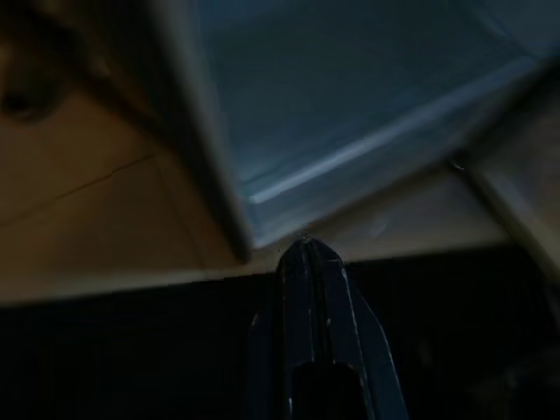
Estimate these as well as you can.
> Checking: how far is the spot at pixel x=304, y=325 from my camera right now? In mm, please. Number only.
73
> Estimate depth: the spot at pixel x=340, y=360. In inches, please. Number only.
2.6
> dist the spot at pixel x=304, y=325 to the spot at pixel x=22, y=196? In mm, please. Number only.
919
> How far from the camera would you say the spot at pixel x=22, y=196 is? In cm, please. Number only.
78.5
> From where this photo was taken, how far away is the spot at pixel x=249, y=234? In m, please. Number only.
0.516
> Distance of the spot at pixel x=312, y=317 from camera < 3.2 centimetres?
no
